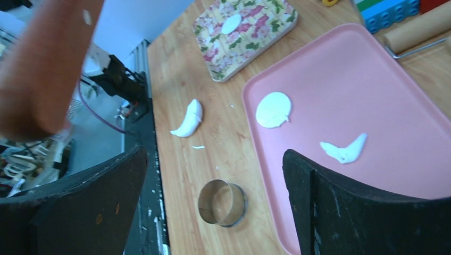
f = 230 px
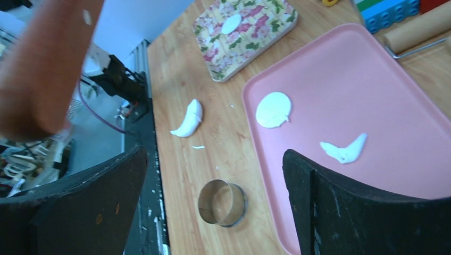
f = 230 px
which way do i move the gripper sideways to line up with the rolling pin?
right
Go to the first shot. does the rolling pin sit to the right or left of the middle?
right
